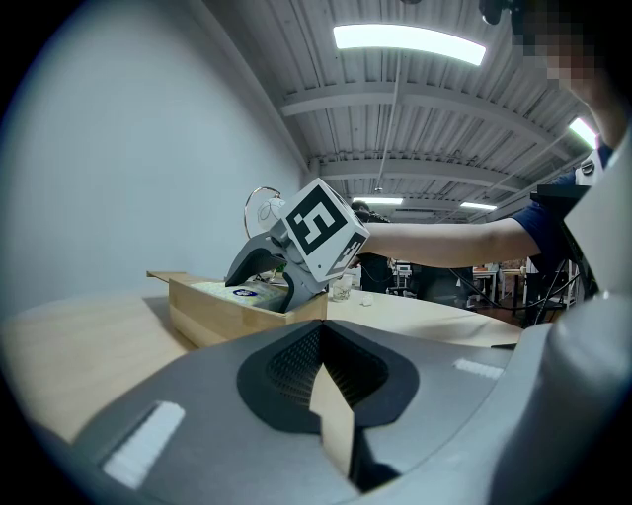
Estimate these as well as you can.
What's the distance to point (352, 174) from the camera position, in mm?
2789 mm.

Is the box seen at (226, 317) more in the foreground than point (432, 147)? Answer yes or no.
Yes.

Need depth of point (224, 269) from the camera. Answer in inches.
41 in.

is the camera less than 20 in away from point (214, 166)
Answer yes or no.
No.

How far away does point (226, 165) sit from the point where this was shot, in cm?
98 cm.

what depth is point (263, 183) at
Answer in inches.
59 in.

